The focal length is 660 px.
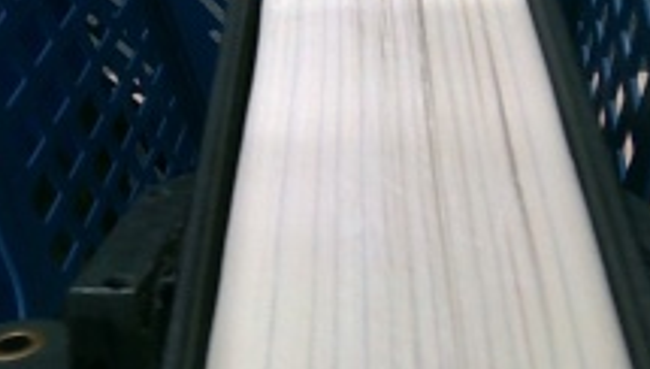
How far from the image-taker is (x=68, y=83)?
0.687 ft

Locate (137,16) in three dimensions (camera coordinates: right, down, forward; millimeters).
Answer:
(-72, -65, 252)

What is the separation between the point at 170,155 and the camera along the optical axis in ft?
0.945

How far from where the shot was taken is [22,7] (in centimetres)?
18.6

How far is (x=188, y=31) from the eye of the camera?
277 mm

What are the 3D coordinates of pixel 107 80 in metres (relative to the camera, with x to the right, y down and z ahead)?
(-0.079, -0.038, 0.237)

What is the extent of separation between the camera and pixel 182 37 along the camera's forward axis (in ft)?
0.918

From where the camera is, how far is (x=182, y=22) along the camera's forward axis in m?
0.274

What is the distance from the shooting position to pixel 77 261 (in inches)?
8.66

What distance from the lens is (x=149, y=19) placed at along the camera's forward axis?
0.853 feet

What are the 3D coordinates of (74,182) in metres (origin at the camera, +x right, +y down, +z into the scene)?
(-0.083, -0.001, 0.217)

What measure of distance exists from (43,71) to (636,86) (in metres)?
0.163

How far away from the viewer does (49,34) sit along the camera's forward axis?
199mm
